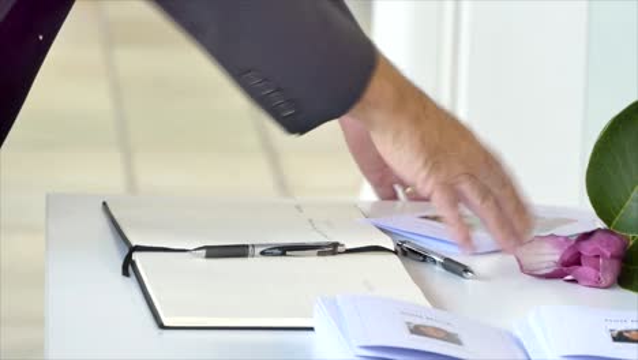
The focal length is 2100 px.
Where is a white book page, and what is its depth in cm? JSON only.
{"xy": [241, 222], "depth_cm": 206.7}
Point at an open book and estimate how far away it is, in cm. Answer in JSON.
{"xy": [252, 277], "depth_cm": 187.7}
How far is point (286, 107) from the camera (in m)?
1.77
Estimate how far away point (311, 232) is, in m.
2.04
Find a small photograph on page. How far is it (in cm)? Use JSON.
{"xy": [434, 333], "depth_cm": 171.4}
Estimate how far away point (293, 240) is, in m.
1.99
